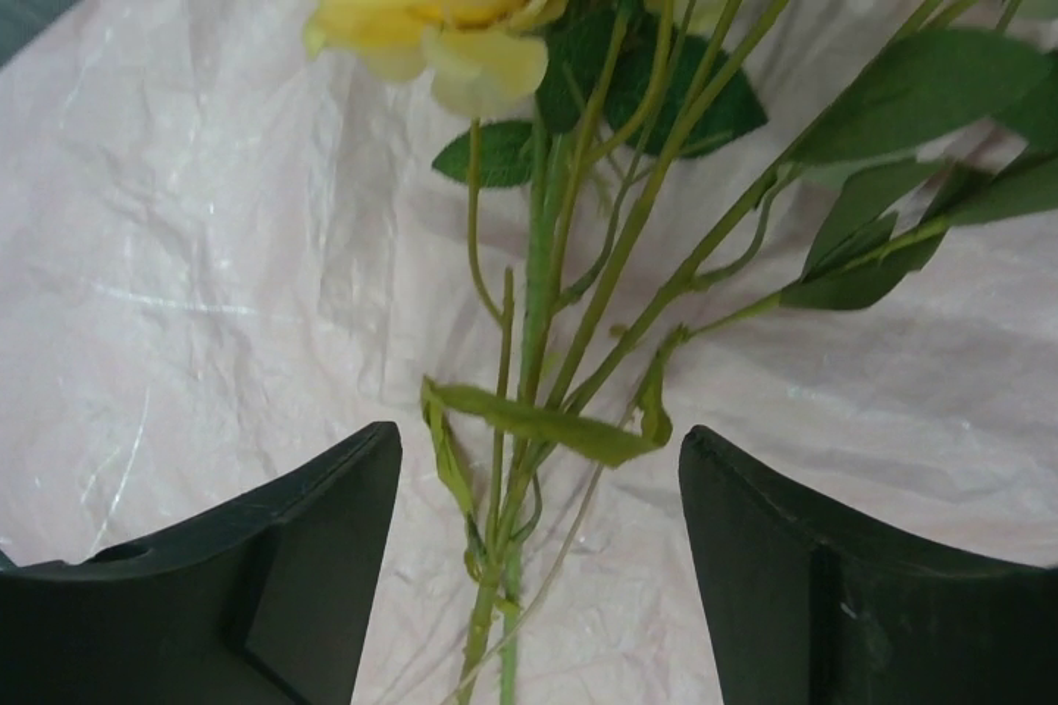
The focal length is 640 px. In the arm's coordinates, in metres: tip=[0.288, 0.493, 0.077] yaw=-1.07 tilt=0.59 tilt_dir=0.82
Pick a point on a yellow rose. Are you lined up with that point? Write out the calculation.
Yellow rose: pixel (431, 35)
Spot straight below the gripper: (544, 418)
Error right in the picture ≈ -0.018 m
Error up in the picture ≈ 0.085 m
Picture right, in the arm's axes = (cos(yaw), sin(yaw)) = (cos(-1.07), sin(-1.07)) = (0.480, -0.877)
Picture up, in the arm's axes = (-sin(yaw), cos(yaw)) = (0.877, 0.480)
Move = error right × picture right + error up × picture up = -0.018 × (0.480, -0.877) + 0.085 × (0.877, 0.480) = (0.066, 0.057) m
Goal = tip + move = (0.288, 0.493) + (0.066, 0.057) = (0.354, 0.550) m
Length of the move = √(0.066² + 0.057²) = 0.087 m
Lined up (within 0.02 m)? 0.087 ≥ 0.02, so no
